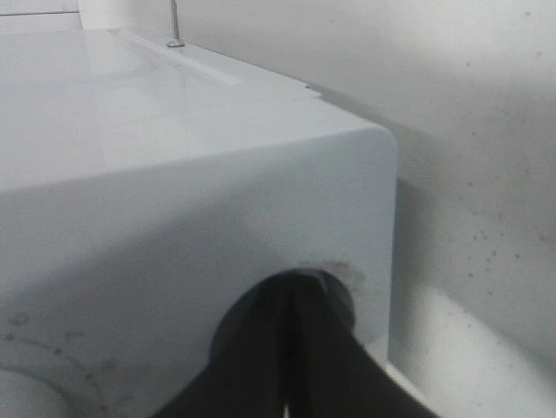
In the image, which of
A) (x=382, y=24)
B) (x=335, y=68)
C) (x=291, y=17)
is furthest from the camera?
(x=291, y=17)

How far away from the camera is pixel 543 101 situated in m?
0.091

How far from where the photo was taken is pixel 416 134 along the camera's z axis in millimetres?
126

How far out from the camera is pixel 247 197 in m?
0.094

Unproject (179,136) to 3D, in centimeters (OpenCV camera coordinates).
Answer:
(-2.0, -1.5, 10.0)

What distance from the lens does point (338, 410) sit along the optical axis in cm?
6.9

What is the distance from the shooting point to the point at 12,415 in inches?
3.14

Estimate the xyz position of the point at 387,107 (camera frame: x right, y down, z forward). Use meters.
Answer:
(0.030, -0.027, 0.134)

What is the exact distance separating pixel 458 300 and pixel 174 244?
0.073 m

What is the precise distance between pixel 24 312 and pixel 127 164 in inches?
1.15

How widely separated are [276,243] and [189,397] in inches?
1.44

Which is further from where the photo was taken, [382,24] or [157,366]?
[382,24]

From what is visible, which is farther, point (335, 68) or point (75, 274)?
point (335, 68)

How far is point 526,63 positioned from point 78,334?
0.094 m

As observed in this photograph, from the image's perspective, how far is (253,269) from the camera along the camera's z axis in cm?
10.0

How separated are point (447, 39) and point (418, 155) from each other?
0.096ft

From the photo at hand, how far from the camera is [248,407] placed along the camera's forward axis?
6.9cm

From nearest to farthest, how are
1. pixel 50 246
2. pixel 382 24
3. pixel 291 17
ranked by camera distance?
1. pixel 50 246
2. pixel 382 24
3. pixel 291 17

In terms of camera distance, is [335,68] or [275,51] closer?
[335,68]

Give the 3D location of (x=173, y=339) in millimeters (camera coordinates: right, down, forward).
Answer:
(-20, 25, 98)

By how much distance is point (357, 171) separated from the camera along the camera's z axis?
4.07 inches

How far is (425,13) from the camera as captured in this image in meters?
0.115
